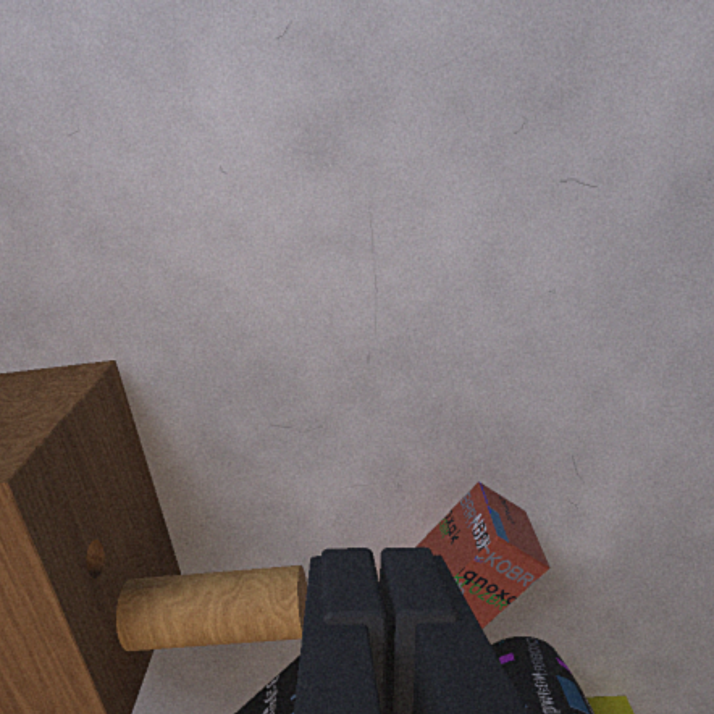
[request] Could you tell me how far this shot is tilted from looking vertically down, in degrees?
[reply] 22°
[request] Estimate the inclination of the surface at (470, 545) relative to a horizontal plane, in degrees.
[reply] 90°
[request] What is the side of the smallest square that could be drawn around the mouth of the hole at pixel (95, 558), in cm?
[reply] 1.3 centimetres
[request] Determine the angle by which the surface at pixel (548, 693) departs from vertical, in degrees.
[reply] 4°
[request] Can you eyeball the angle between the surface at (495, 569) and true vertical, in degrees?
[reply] 90°
